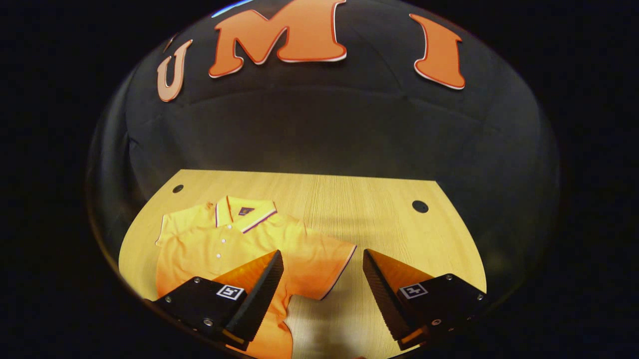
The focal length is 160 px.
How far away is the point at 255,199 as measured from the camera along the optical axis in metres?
0.390

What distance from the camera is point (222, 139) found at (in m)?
0.411

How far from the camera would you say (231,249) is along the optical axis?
0.252 m

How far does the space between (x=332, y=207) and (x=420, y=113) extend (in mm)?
337

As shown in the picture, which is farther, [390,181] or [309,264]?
[390,181]

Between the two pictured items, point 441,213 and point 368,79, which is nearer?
point 368,79

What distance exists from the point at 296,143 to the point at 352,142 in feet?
0.472

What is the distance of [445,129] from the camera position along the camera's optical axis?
30.7 centimetres

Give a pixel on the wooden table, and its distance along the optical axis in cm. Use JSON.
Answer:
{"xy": [359, 199], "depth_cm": 39.2}

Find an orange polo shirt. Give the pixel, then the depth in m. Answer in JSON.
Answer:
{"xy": [234, 244], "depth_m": 0.263}

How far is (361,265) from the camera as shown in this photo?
0.800ft

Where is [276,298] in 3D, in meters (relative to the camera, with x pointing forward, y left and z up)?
(0.180, 0.068, -0.203)

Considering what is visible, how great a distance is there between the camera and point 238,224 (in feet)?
0.995

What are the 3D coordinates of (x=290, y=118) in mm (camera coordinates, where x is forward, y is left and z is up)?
(353, 72, 178)

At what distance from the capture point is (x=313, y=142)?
402 mm

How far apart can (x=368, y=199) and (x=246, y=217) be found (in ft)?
0.963

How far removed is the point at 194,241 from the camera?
243 millimetres

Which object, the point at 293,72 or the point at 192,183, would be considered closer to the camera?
the point at 293,72

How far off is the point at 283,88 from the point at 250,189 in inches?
12.35
